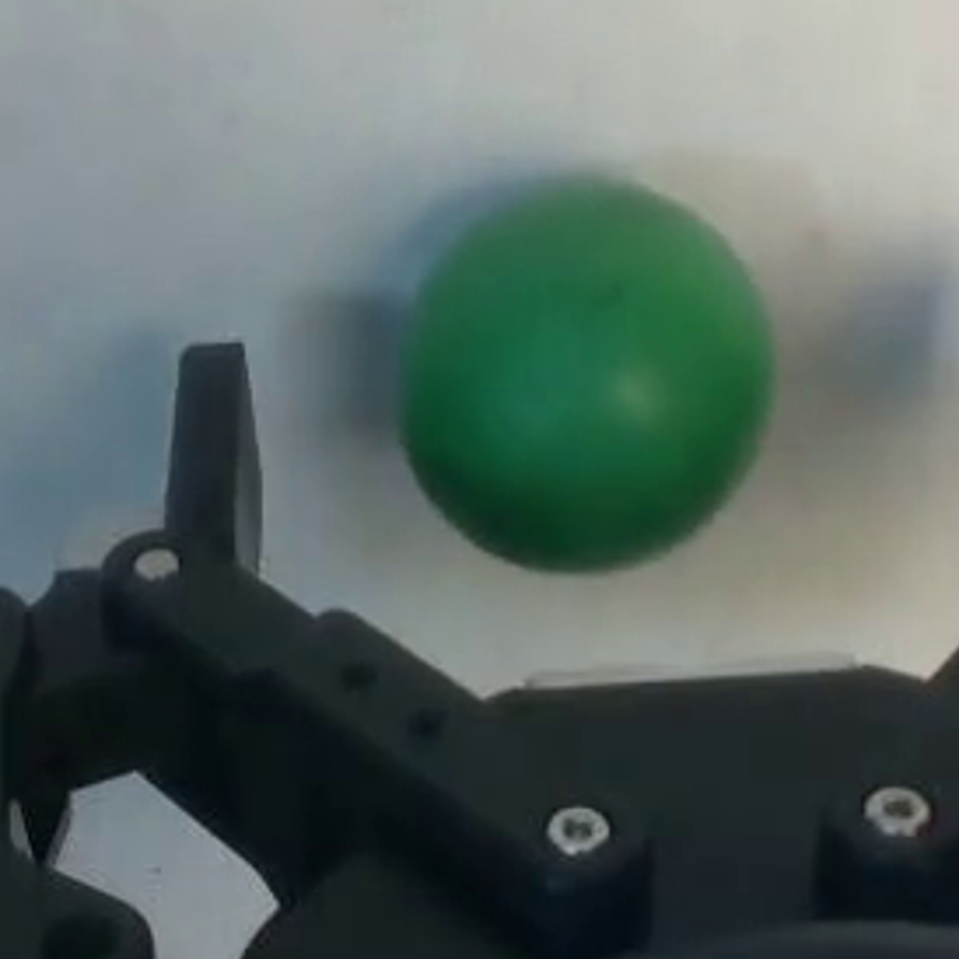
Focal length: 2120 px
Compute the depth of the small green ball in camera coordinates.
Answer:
roughly 22.5 centimeters
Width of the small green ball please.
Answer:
roughly 4.4 centimeters
